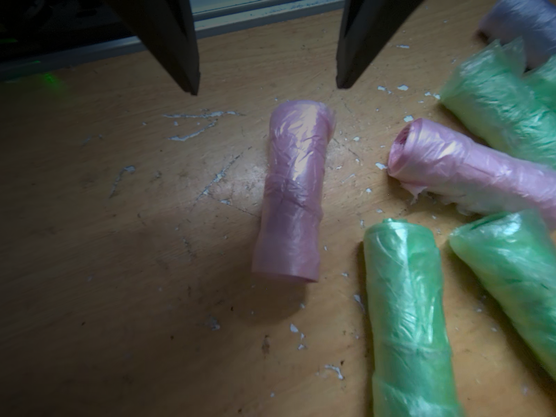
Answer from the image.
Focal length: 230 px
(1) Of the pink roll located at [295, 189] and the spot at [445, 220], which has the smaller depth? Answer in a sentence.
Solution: The pink roll located at [295, 189] sits closer.
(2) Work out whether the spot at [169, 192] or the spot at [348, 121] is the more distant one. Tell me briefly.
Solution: Looks like the spot at [348, 121].
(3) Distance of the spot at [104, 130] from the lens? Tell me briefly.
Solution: Approximately 16.5 cm.
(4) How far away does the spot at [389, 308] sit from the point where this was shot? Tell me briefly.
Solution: 12.1 cm, roughly.
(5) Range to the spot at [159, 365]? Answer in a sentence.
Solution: Its depth is about 12.6 cm.
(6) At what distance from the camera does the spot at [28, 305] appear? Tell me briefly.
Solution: About 12.9 cm.
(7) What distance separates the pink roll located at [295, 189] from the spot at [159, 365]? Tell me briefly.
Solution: About 11.7 cm.
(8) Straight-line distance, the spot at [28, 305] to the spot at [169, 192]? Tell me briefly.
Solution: Best guess: 9.6 cm.
